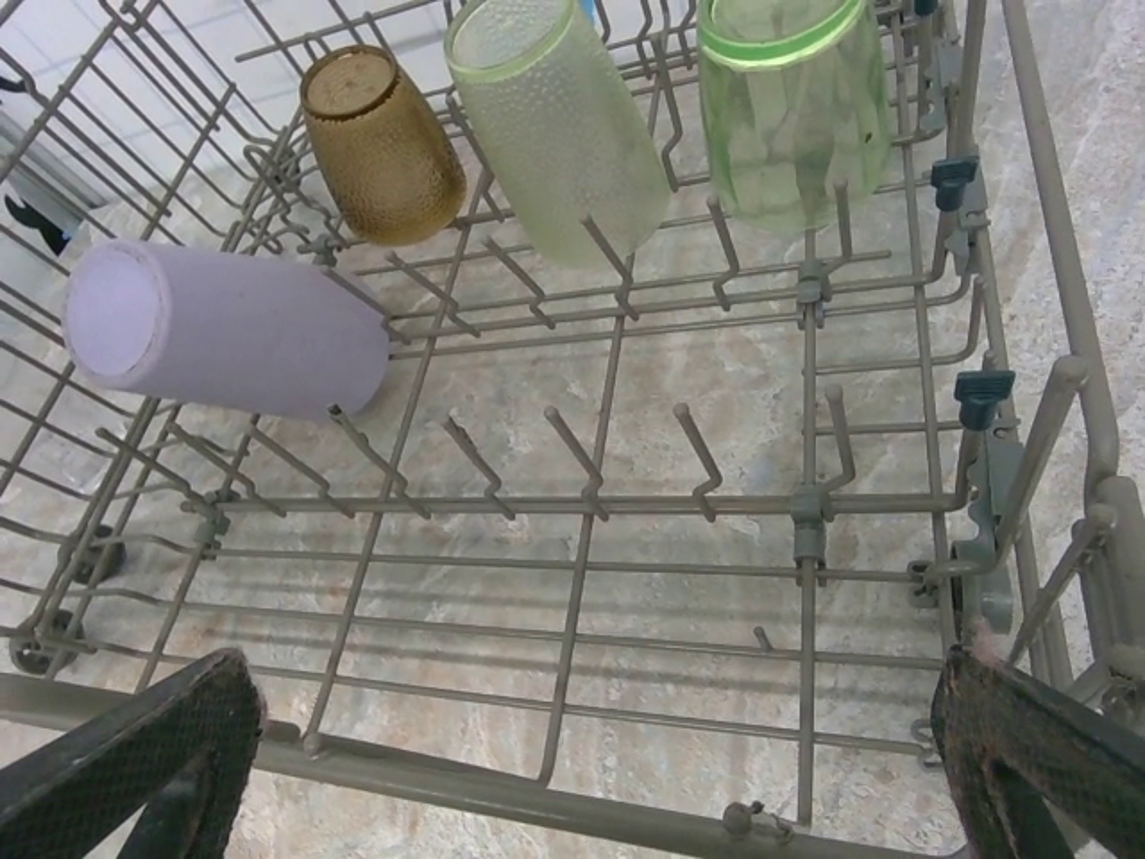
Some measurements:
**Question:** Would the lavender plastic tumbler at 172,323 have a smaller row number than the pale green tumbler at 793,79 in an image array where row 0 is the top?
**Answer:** No

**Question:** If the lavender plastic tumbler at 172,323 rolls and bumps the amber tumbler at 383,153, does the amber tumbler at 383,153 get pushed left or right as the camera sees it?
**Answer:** Right

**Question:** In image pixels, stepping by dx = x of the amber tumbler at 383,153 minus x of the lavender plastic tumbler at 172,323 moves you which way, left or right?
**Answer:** Right

